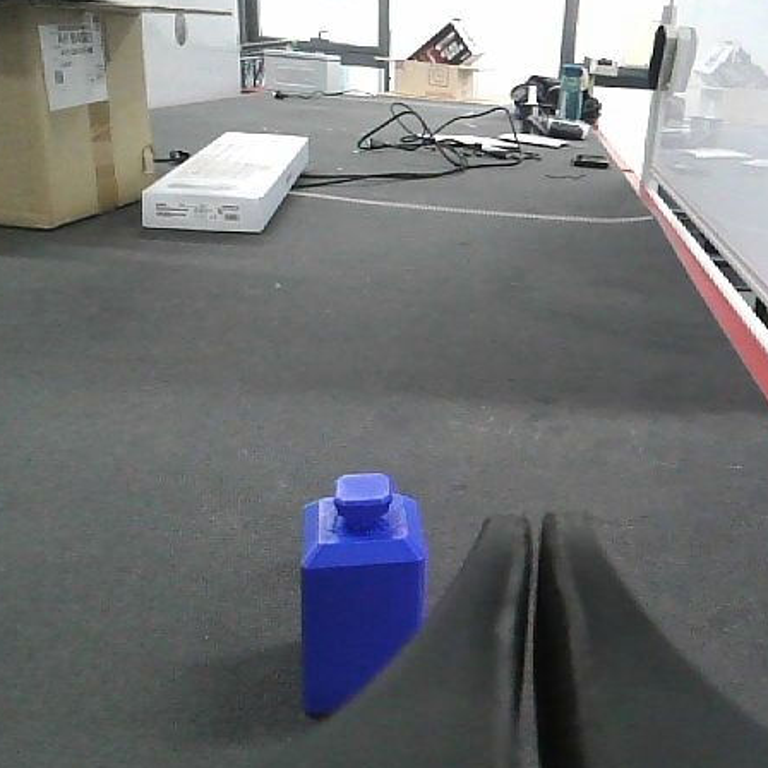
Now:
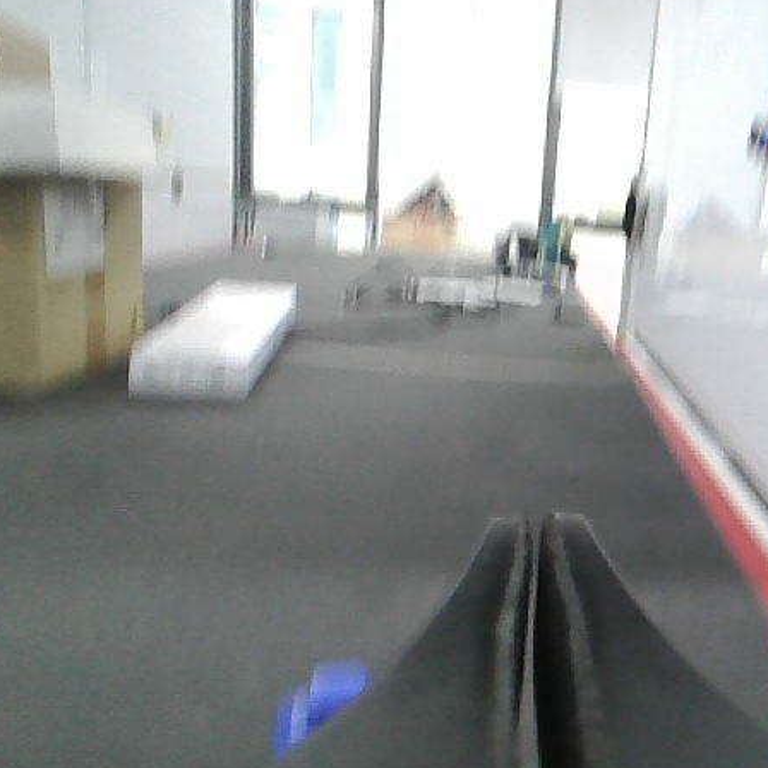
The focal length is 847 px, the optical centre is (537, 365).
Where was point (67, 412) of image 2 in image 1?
[82, 247]
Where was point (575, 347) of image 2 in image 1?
[598, 192]
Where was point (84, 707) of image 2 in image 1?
[115, 513]
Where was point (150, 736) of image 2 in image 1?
[180, 539]
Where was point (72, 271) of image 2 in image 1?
[75, 105]
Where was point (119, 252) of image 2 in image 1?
[122, 90]
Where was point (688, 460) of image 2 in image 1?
[712, 301]
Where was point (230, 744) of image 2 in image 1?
[260, 548]
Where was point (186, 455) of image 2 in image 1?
[203, 289]
